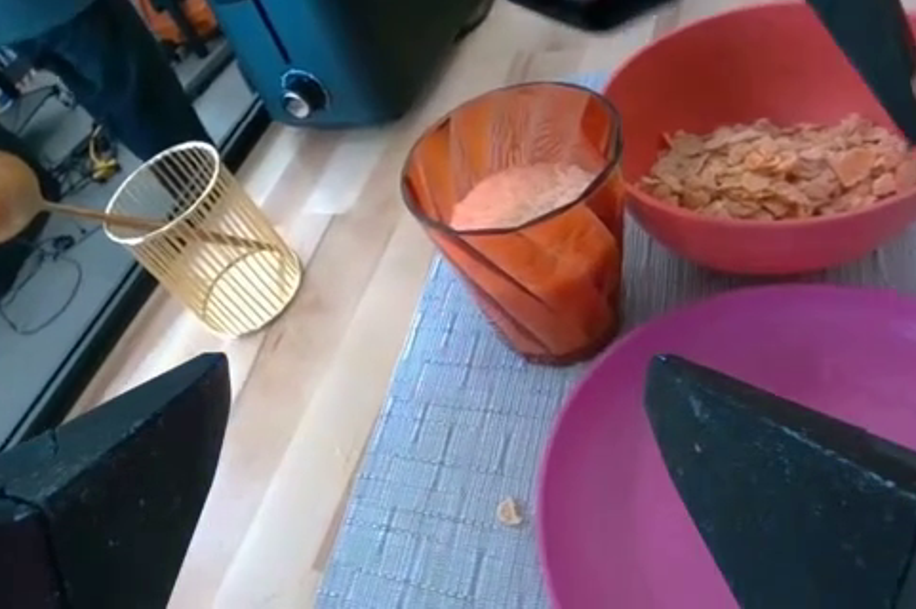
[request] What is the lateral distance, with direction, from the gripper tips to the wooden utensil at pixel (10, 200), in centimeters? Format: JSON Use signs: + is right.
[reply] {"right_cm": -20.2}
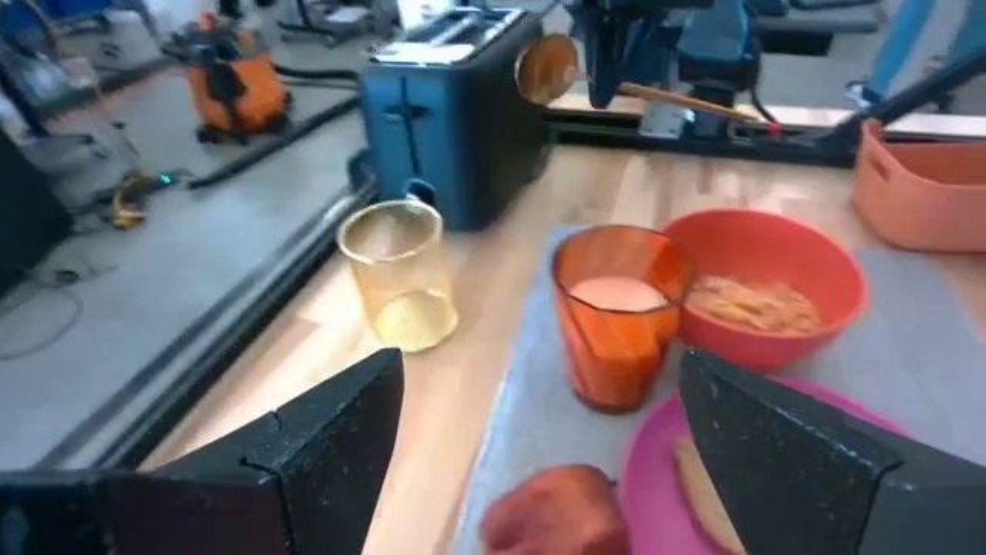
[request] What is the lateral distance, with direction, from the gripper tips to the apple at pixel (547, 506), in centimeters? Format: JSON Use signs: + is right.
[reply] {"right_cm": 1.5}
